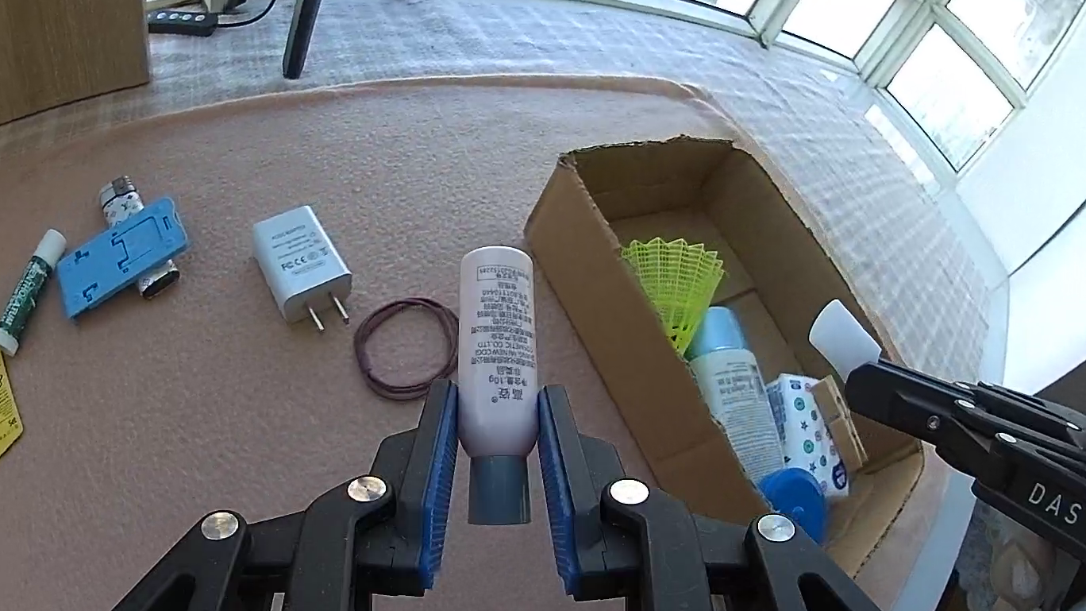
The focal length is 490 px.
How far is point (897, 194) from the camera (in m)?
0.62
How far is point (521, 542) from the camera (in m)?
0.19
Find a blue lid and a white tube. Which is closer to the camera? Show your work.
Blue lid: at (797, 500), depth ≈ 17.9 cm
White tube: at (497, 342), depth ≈ 11.9 cm
Depths: 11.9 < 17.9
Answer: white tube
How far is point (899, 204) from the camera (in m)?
0.59
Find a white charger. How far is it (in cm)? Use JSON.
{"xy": [302, 264], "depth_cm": 21.0}
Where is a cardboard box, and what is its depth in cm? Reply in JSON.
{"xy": [579, 250], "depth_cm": 23.9}
